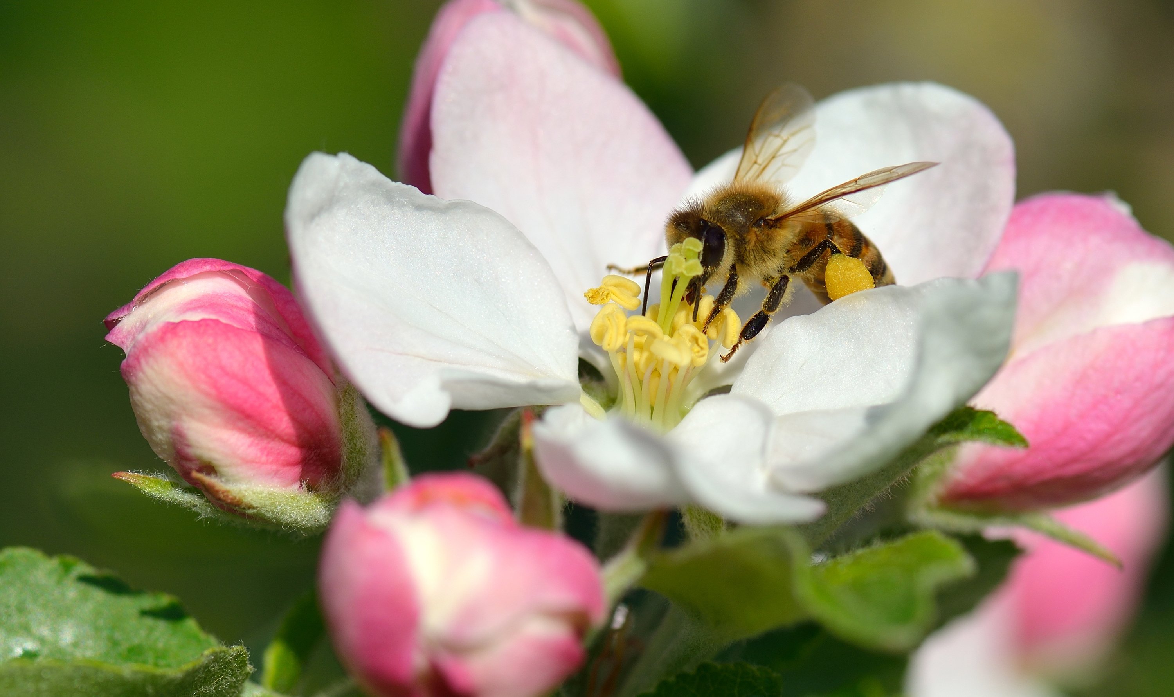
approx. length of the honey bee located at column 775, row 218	1.5 cm
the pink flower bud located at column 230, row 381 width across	1.3 cm
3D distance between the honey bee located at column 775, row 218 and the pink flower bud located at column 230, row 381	3.5 cm
